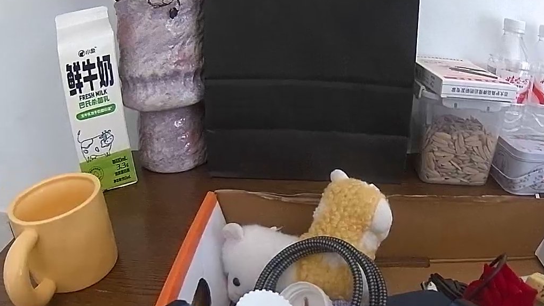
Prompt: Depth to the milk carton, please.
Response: Approx. 39.1 centimeters.

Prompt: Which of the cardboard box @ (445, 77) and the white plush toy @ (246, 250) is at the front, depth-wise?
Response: The white plush toy.

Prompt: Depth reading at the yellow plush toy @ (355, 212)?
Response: Approx. 28.1 centimeters.

